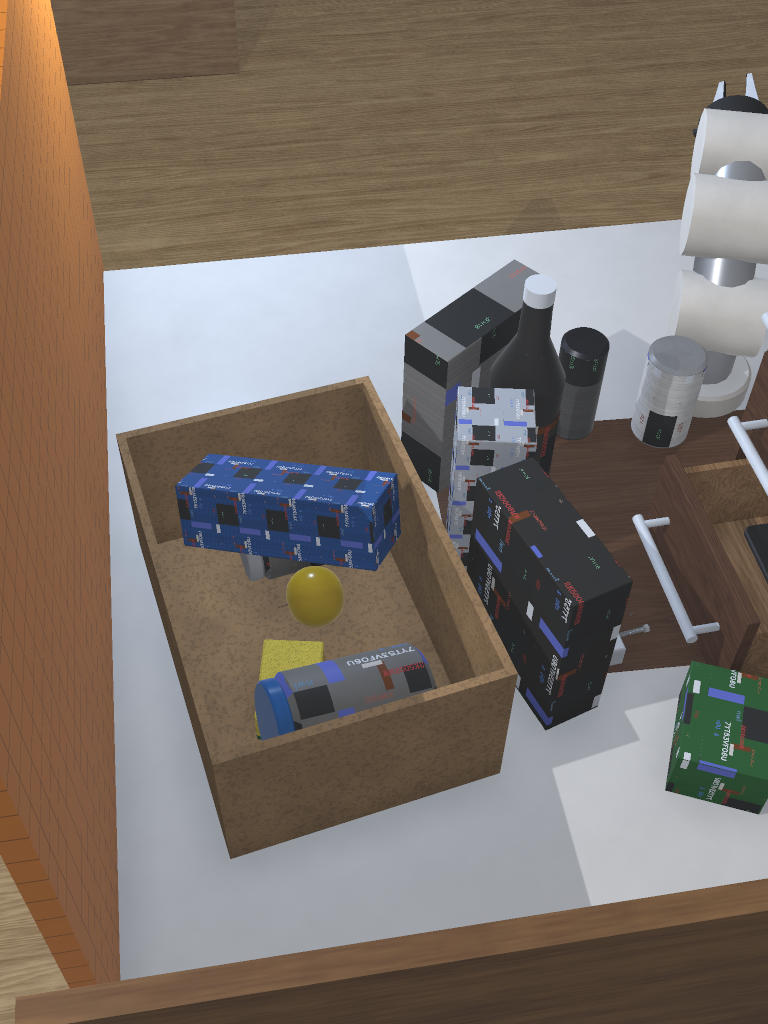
1. Is the breadth of the can at (669, 391) smaller than 10 cm? Write 1 for yes and 0 for no.
1
2. Looking at this photo, what's the depth of the can at (669, 391)?
~134 cm
3. Let me know the length of the can at (669, 391).
~13 cm
4. Report the point-to-point distance between the box at (546, 589) and the can at (669, 391).
~39 cm
5. Estimate how far from the lens the box at (546, 589) is.
~105 cm
